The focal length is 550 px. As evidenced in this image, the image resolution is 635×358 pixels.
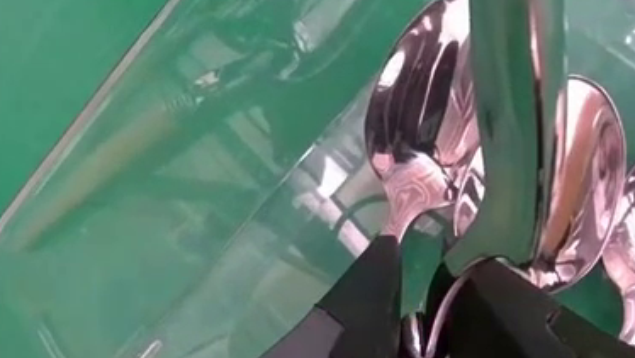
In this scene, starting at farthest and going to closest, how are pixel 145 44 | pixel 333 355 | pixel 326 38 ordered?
pixel 145 44 → pixel 326 38 → pixel 333 355

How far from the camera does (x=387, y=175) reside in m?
0.157

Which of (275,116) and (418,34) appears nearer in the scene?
(418,34)

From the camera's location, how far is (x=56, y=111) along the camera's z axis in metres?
0.224

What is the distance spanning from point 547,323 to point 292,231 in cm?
12.1

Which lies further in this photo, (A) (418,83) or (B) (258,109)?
(B) (258,109)

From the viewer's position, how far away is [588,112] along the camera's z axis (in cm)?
12.8

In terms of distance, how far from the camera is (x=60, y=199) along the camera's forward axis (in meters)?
0.220

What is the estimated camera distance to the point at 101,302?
0.690 feet

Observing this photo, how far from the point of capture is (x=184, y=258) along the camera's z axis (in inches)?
7.82

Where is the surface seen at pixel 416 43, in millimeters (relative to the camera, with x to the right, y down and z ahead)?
(27, -37, 149)

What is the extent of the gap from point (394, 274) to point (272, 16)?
12.9 cm

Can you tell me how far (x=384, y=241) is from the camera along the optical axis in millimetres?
102

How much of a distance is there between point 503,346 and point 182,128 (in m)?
0.155

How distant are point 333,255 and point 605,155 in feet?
0.285

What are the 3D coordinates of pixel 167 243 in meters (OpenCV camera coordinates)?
(-0.052, 0.023, 0.201)

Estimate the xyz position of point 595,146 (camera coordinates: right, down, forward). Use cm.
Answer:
(6.8, -0.8, 12.9)

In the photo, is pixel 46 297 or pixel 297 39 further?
pixel 46 297

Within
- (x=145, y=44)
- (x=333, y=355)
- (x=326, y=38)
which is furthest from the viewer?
(x=145, y=44)

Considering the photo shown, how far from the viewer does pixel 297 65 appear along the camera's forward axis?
0.186 metres

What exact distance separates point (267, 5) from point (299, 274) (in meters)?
0.092

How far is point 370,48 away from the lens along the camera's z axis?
0.177m
